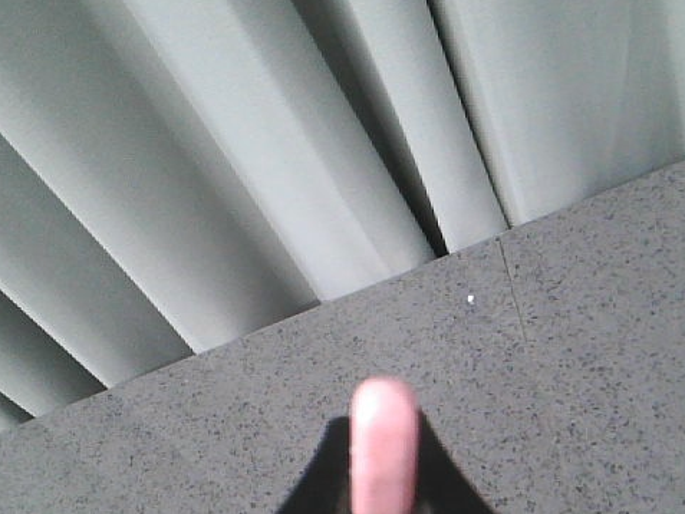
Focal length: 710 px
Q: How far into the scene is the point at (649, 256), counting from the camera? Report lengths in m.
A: 0.367 m
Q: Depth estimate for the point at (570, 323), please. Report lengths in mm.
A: 359 mm
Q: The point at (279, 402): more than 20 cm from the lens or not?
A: yep
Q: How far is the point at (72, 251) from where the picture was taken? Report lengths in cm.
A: 49.1 cm
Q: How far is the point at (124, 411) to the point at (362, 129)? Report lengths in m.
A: 0.256 m
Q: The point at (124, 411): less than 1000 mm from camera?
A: yep
